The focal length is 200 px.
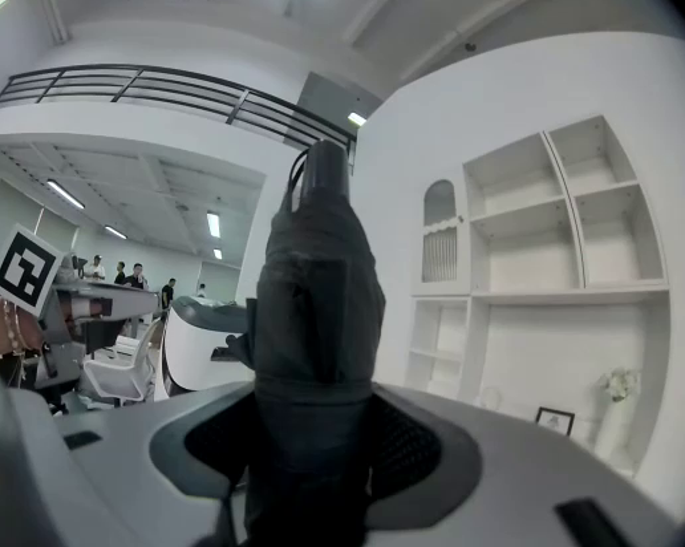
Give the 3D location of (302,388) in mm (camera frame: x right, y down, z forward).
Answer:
(-16, 49, 75)

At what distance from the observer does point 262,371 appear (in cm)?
8.0

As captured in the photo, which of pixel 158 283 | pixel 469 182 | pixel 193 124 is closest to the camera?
pixel 469 182

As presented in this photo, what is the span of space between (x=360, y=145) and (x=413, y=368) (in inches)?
107.31

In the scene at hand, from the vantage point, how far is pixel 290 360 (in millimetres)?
78

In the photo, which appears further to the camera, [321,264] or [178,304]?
[178,304]

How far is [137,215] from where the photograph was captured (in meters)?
2.882

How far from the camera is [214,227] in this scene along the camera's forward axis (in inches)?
117.53

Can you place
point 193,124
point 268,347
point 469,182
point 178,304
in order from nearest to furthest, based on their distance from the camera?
point 268,347 < point 178,304 < point 469,182 < point 193,124

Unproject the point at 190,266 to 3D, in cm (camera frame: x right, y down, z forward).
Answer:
(-436.6, -25.9, 480.8)

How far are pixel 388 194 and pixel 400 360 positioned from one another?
1362mm

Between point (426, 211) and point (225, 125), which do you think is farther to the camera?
point (225, 125)

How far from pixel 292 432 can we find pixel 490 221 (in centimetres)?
100.1

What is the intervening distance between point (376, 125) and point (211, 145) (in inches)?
76.24

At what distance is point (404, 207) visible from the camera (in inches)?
59.77

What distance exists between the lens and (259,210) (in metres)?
1.729

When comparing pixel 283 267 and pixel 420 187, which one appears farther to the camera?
pixel 420 187

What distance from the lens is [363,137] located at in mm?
2492

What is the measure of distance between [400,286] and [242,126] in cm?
248.2

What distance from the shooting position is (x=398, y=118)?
183.8 cm

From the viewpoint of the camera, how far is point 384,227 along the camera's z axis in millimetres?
1682

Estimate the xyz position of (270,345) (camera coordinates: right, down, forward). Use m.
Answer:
(-0.031, 0.032, 0.080)

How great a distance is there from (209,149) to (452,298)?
2.267m
